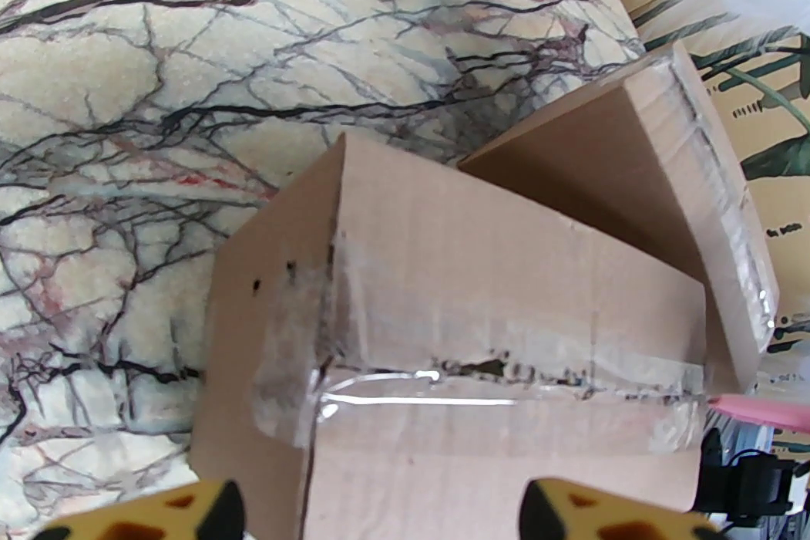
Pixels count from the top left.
Input: Should an alarm that triggers when the pink cutter is left of the gripper in the camera view stay silent?
Output: yes
Input: If the pink cutter swapped spots with whatever lies at the centre of the frame, would the centre item head left or right?
Output: right
